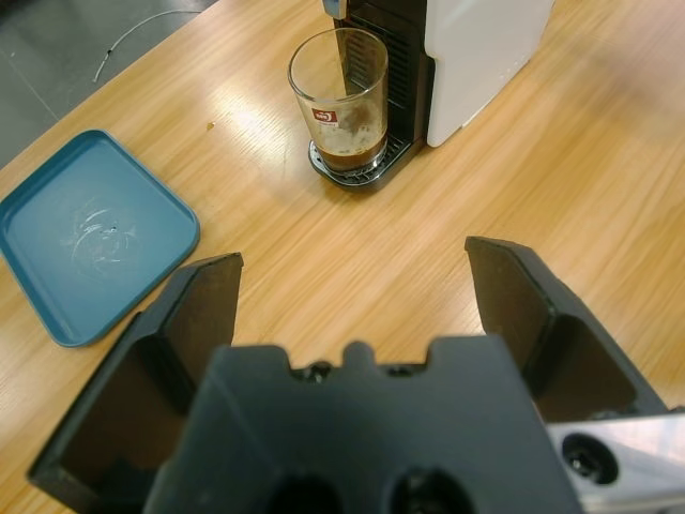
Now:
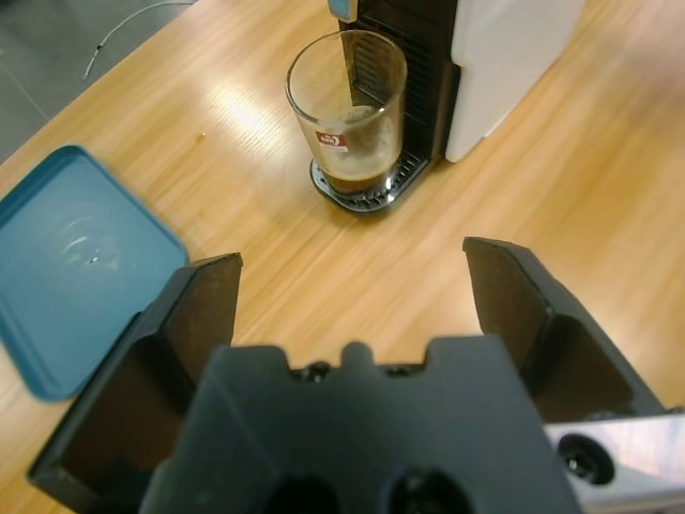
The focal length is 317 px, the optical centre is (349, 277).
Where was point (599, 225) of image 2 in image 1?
[560, 200]
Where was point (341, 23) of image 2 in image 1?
[335, 20]
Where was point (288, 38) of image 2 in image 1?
[292, 40]
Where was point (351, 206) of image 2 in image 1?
[343, 181]
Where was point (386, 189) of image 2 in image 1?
[374, 166]
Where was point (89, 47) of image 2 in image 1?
[99, 52]
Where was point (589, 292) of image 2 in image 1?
[548, 256]
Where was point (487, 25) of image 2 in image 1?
[453, 23]
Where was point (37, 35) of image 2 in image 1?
[48, 39]
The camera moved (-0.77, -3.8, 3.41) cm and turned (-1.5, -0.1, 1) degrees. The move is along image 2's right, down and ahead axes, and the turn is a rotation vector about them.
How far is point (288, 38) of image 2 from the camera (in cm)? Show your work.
Same point in image 1: (292, 40)
Lens distortion: small
Without the rotation = (292, 40) rotated by (1.5, 0.1, -1) degrees = (287, 28)
Shift in y = 28 − 38 = -10 px
Pixels from centre = 28 − 277 = -249 px
Depth = (focal length × move down − pixels from centre × move ahead) ÷ shift = (317 × (-3.8) − (-249) × 3.41) ÷ (-10) = (-1204.6 − (-849.09)) ÷ (-10) = -355.51 ÷ (-10) = 35.6 cm
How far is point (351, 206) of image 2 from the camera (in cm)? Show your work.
Same point in image 1: (343, 181)
Lens distortion: small
Without the rotation = (343, 181) rotated by (1.5, 0.1, -1) degrees = (342, 172)
Shift in y = 172 − 206 = -34 px
Pixels from centre = 172 − 277 = -105 px
Depth = (focal length × move down − pixels from centre × move ahead) ÷ shift = (317 × (-3.8) − (-105) × 3.41) ÷ (-34) = (-1204.6 − (-358.05)) ÷ (-34) = -846.55 ÷ (-34) = 24.9 cm
